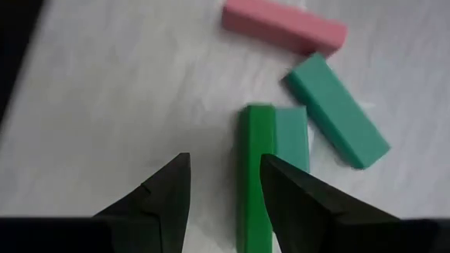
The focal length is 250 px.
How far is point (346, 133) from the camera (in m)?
0.152
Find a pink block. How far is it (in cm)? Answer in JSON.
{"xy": [268, 20], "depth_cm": 14.9}
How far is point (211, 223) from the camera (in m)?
0.164
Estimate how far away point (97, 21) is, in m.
0.174
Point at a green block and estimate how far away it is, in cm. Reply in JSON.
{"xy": [335, 112], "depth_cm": 15.3}
